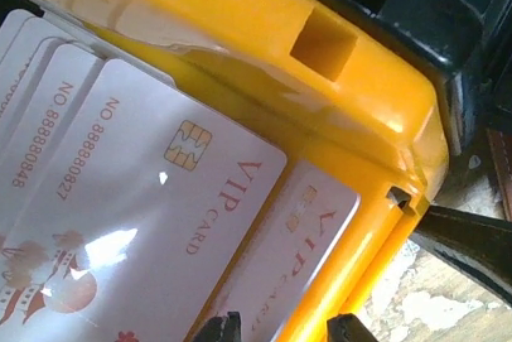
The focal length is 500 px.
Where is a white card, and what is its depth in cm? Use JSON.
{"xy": [157, 184], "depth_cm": 11.8}
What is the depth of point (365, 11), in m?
0.06
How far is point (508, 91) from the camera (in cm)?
13.5
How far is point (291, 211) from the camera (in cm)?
11.7
